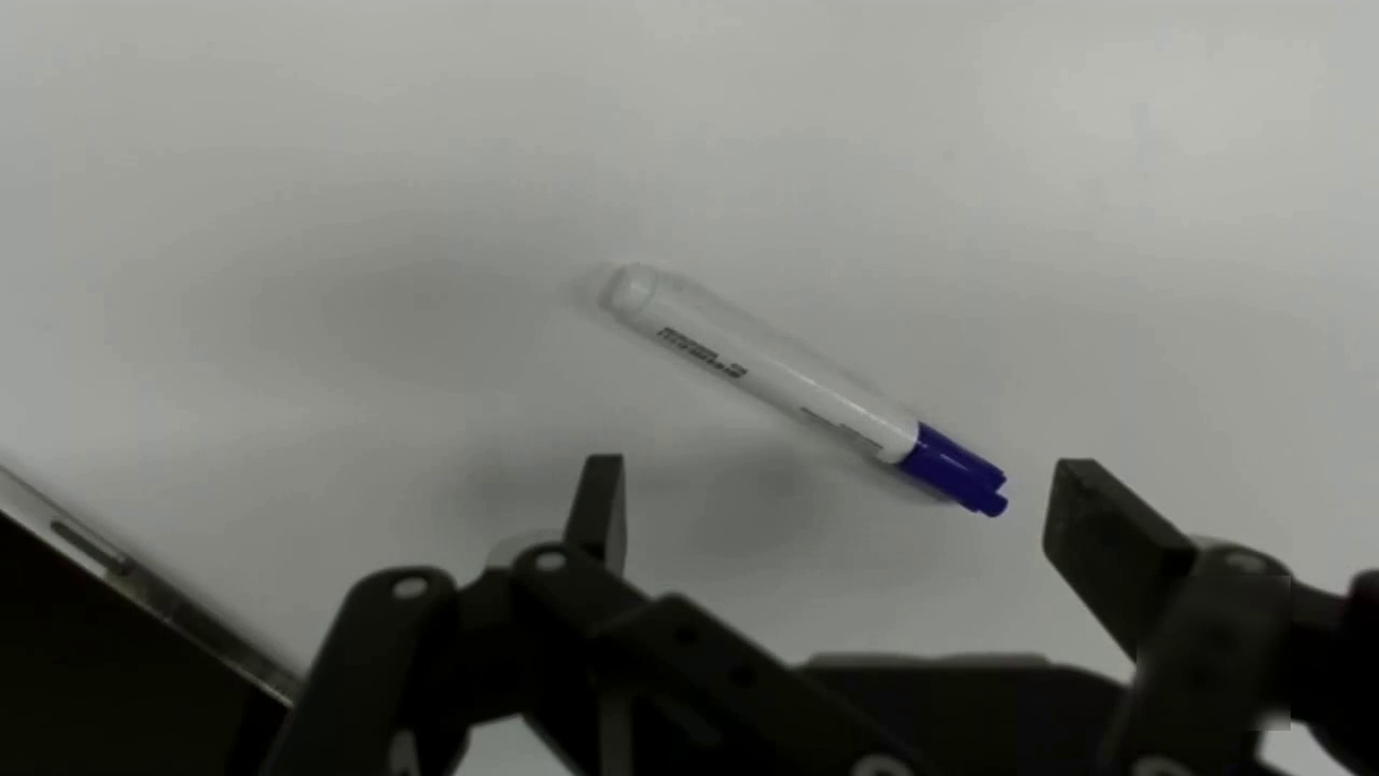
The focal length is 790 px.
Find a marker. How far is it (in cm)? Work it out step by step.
Location: (658, 303)
Endpoints: (795, 416), (825, 360)
Size in pixels = √((825 − 795)² + (416 − 360)²) = 64 px
Physical size ≈ 1.8 cm
Distance from the camera = focal length × physical size ÷ size in pixels = 790 × 1.8 ÷ 64 = 22.2 cm
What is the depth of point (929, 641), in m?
0.267
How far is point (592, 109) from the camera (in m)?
0.193
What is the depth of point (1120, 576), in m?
0.134
